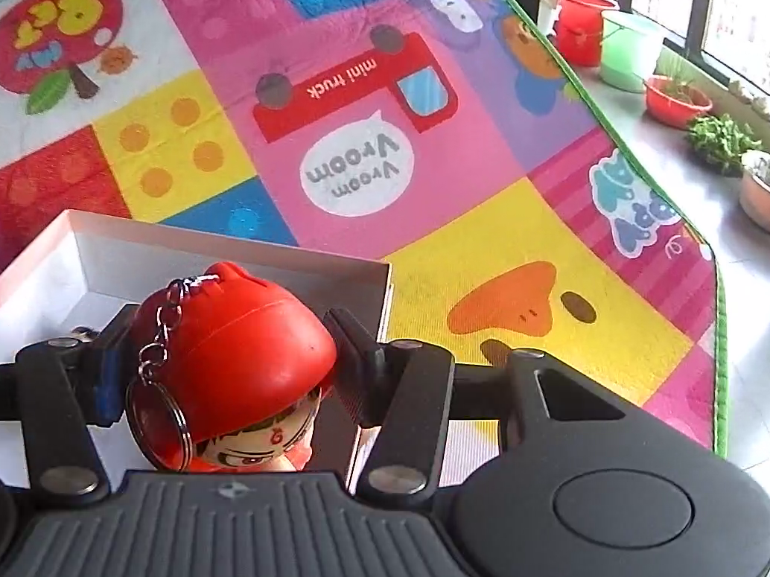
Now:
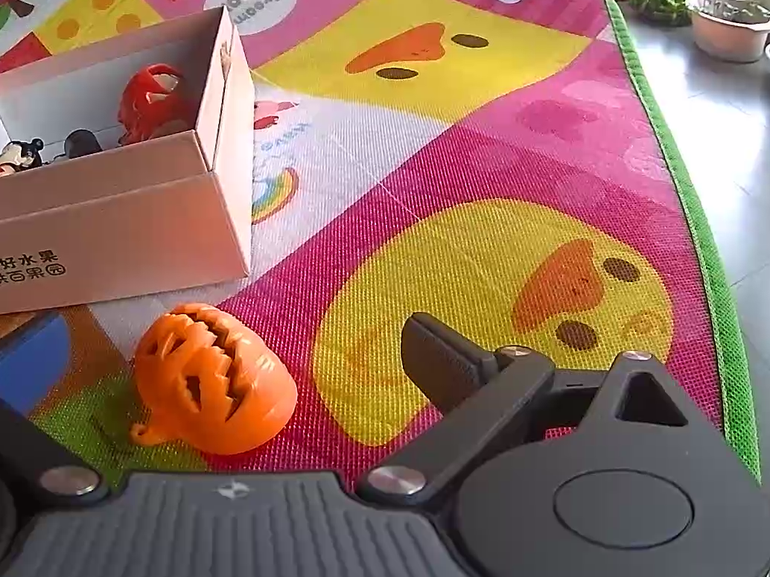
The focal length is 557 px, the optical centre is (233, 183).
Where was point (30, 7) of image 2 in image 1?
[94, 89]
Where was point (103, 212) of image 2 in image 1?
out of view
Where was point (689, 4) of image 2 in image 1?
[745, 161]
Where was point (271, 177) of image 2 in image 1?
hidden
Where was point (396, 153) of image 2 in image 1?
hidden
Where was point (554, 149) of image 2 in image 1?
hidden
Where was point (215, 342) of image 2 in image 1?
out of view
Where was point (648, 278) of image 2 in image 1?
out of view
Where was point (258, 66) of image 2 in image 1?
hidden
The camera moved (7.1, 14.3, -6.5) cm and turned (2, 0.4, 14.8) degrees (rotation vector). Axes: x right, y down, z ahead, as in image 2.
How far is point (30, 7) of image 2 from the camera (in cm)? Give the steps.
Same point in image 1: (94, 89)
Lens distortion: too large to triangulate
Depth ~ 50.4 cm
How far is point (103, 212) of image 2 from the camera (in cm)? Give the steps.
Same point in image 1: out of view, so can't triangulate
Depth ~ 20.8 cm
